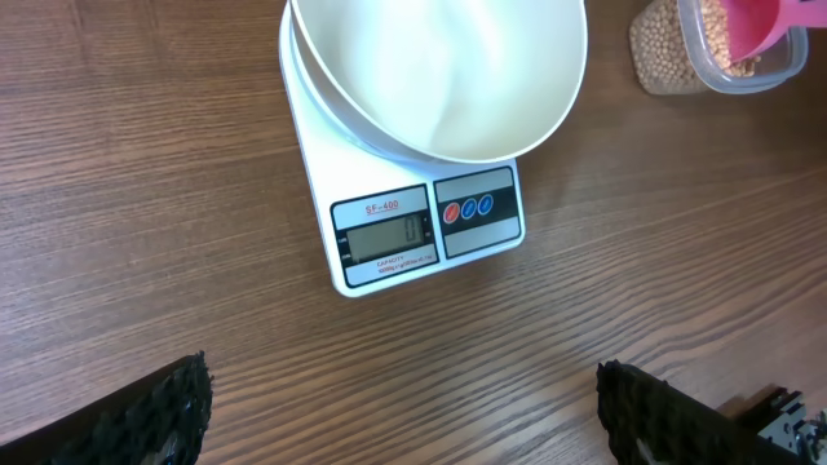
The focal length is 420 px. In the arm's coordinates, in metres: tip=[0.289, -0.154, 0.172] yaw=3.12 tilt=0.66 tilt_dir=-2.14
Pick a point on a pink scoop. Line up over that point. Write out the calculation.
Pink scoop: at (763, 18)
Spot straight below the gripper: (303, 310)
Offset right in the image ~ 0.338 m
Offset up in the image ~ 0.231 m
Image right, in the arm's axes = (cos(yaw), sin(yaw)) = (cos(3.12), sin(3.12)) = (-1.000, 0.022)
Image up, in the arm's axes = (-sin(yaw), cos(yaw)) = (-0.022, -1.000)
Move = offset right * image right + offset up * image up = 0.338 * (-1.000, 0.022) + 0.231 * (-0.022, -1.000) = (-0.343, -0.224) m
Goal = tip + move = (0.289, -0.154) + (-0.343, -0.224) = (-0.054, -0.378) m
Length of the move = sqrt((-0.343)**2 + (-0.224)**2) = 0.410 m
Lined up before the move (within 0.02 m)? 0.410 >= 0.02, so no
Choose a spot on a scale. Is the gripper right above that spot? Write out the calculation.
Scale: at (418, 217)
Spot straight below the gripper: (303, 310)
Offset right in the image ~ 0.069 m
Offset up in the image ~ 0.061 m
Image right, in the arm's axes = (cos(yaw), sin(yaw)) = (cos(3.12), sin(3.12)) = (-1.000, 0.022)
Image up, in the arm's axes = (-sin(yaw), cos(yaw)) = (-0.022, -1.000)
Move = offset right * image right + offset up * image up = 0.069 * (-1.000, 0.022) + 0.061 * (-0.022, -1.000) = (-0.070, -0.059) m
Goal = tip + move = (0.289, -0.154) + (-0.070, -0.059) = (0.219, -0.213) m
Length of the move = sqrt((-0.070)**2 + (-0.059)**2) = 0.092 m
Lined up (within 0.02 m)? 0.092 >= 0.02, so no
